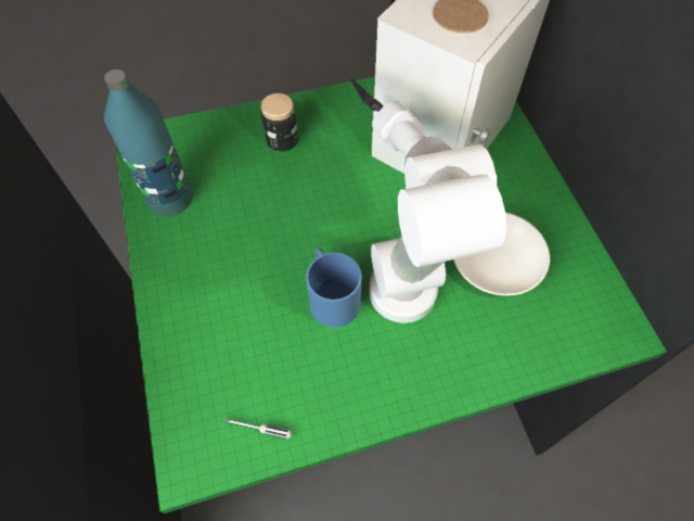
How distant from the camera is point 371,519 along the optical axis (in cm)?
161.9

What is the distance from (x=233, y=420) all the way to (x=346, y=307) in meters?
0.25

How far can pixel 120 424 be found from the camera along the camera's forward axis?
1312mm

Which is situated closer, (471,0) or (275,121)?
(471,0)

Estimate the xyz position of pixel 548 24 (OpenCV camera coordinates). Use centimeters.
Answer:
(38.7, -45.4, 109.1)

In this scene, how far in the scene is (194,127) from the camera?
1249mm

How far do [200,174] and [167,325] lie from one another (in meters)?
0.34

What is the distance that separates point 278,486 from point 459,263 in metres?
0.98

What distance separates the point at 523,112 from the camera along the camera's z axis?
1.27 m

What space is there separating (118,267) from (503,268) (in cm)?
110.7

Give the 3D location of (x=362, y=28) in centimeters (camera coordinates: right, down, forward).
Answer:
(7.4, -107.6, 266.7)

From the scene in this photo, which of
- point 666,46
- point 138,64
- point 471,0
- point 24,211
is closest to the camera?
point 666,46

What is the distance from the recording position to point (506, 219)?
108.9cm

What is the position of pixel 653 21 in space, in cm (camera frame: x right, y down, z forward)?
(45.1, -35.2, 82.8)

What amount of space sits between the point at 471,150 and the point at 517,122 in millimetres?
552

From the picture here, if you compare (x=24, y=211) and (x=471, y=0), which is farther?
(x=24, y=211)

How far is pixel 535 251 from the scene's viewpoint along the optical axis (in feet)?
3.49

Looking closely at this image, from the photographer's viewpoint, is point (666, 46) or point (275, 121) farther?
point (275, 121)

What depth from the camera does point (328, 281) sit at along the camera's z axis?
1.04m

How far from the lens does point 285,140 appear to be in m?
1.18

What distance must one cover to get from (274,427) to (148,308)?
1.053 ft

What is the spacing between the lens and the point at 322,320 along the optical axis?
100.0 cm

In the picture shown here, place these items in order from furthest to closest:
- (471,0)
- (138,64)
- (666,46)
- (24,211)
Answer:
(138,64), (24,211), (471,0), (666,46)
